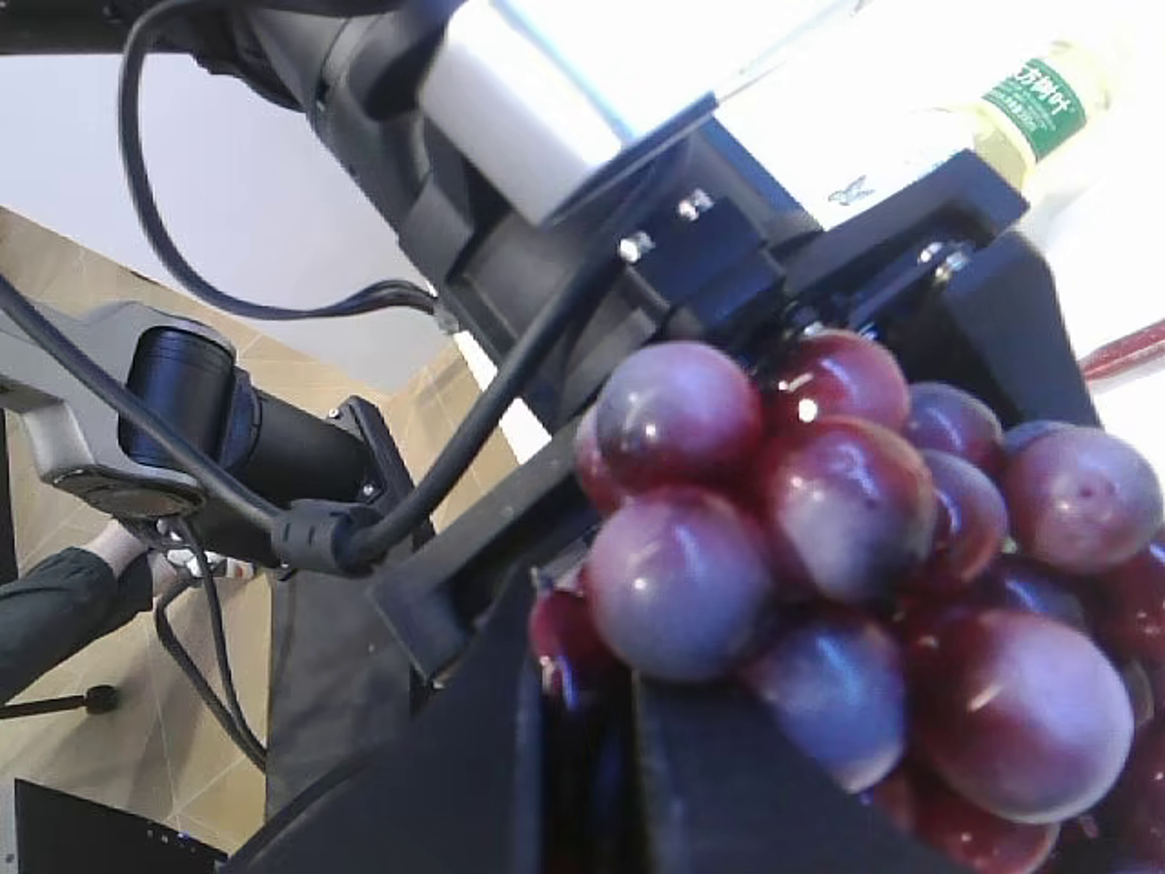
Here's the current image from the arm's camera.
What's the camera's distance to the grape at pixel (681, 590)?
I'd say 7.8 centimeters.
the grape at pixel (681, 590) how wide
I'd estimate 1.6 centimeters.
